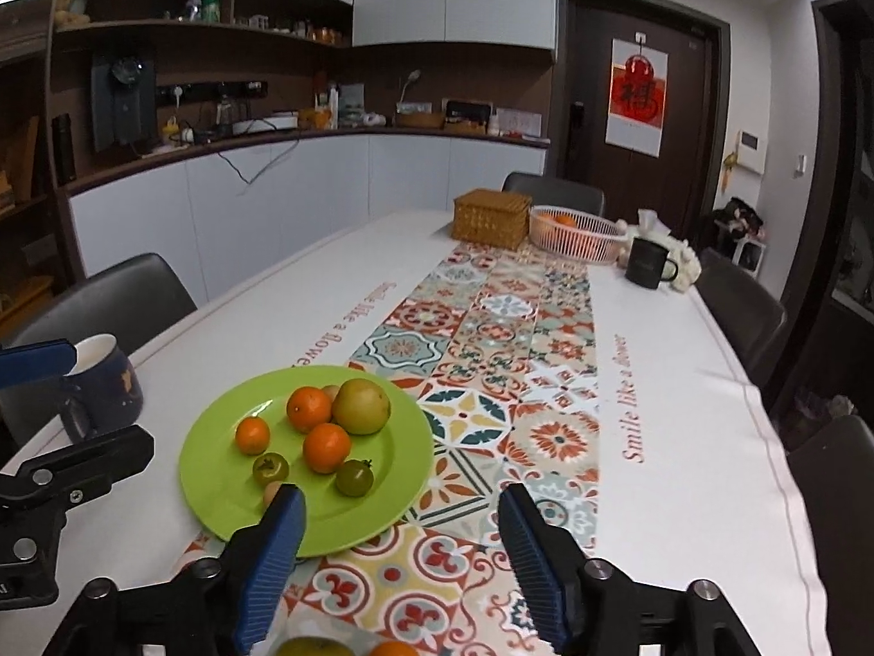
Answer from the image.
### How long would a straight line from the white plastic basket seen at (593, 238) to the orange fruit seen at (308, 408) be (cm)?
73.2 centimetres

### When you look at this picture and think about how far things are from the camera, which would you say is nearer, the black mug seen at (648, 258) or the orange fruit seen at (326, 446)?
The orange fruit

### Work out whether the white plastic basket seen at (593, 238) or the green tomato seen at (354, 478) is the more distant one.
The white plastic basket

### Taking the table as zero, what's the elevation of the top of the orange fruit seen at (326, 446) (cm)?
4.4 centimetres

